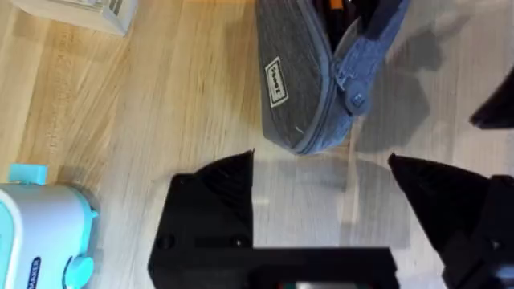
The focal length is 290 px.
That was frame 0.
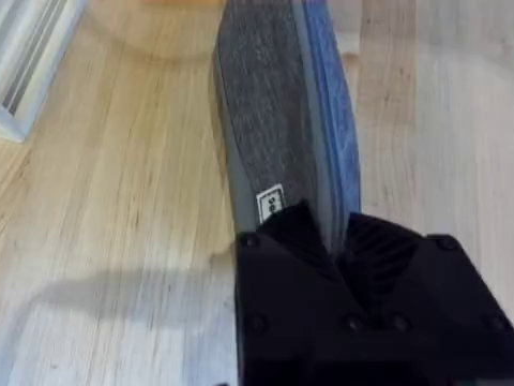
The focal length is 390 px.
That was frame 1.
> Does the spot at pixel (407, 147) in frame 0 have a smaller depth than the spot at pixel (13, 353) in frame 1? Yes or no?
No.
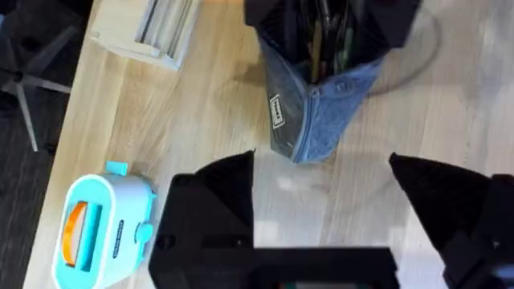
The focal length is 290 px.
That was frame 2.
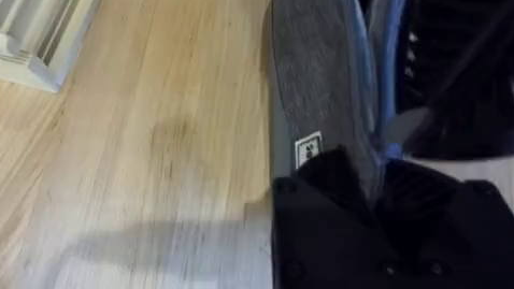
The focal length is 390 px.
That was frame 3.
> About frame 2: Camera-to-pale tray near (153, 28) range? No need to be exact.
Roughly 39 cm.
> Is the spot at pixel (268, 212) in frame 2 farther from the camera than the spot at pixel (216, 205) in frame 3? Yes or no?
Yes.
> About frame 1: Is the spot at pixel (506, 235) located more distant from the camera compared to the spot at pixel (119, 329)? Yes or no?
Yes.
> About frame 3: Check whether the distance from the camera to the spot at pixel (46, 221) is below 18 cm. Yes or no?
No.
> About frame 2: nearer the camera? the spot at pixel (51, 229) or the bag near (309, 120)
The bag near (309, 120).
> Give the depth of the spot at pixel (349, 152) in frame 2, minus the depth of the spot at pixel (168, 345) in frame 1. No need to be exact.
12 cm.
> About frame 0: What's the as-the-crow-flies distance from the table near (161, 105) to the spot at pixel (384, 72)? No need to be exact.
Roughly 22 cm.
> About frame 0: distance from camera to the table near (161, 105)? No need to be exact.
Roughly 29 cm.
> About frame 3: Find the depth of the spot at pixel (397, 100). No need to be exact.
Roughly 17 cm.
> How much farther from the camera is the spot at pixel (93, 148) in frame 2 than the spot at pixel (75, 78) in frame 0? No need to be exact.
14 cm.
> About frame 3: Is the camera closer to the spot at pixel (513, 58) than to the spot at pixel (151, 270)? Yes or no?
Yes.
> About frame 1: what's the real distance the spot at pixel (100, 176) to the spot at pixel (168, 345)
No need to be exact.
Roughly 12 cm.
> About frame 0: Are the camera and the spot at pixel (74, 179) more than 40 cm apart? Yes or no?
No.
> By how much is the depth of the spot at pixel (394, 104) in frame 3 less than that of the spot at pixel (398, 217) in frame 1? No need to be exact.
12 cm.
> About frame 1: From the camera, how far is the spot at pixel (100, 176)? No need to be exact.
Roughly 27 cm.
